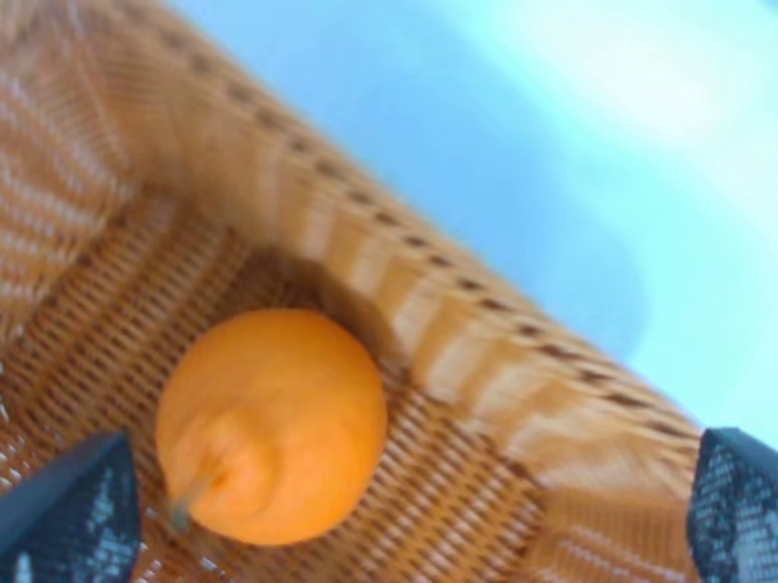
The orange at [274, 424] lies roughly 12.4 cm from the fingertips.
